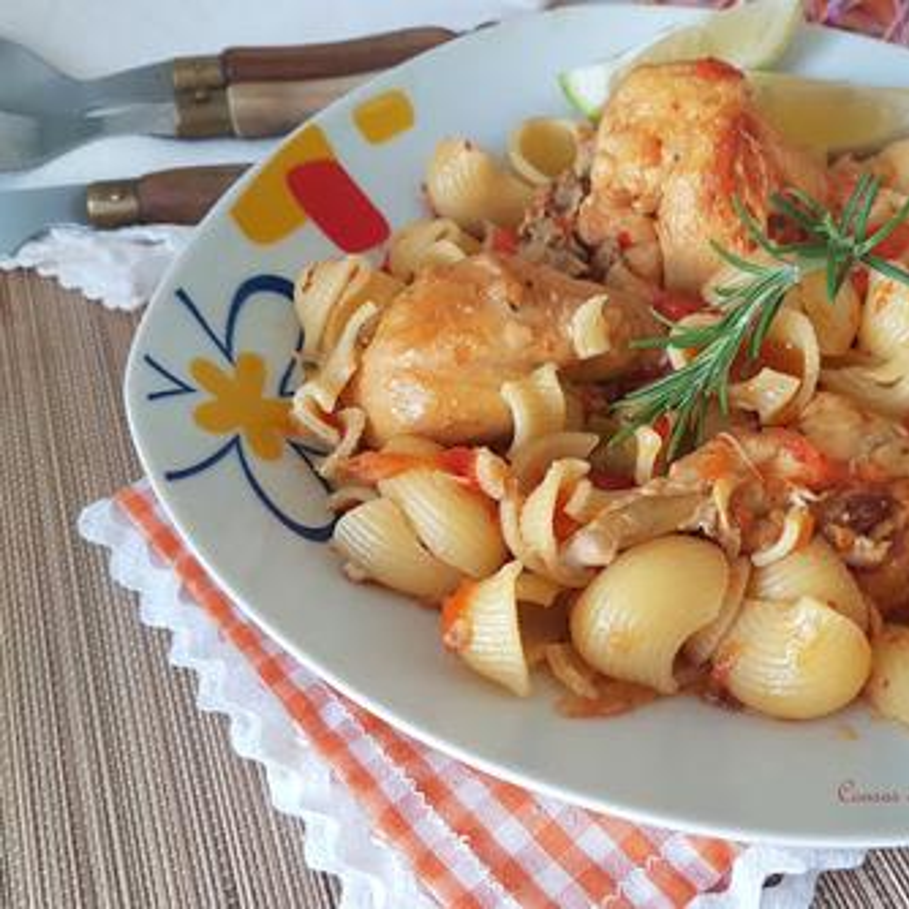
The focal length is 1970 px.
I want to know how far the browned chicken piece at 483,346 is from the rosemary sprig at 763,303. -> Approx. 0.060 m
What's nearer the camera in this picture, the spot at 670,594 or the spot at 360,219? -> The spot at 670,594
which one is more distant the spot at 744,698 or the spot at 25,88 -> The spot at 25,88
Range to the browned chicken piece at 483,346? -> Approx. 0.415 m
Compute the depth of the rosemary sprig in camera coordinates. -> Approx. 0.406 m
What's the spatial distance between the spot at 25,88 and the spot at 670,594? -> Approx. 0.273 m
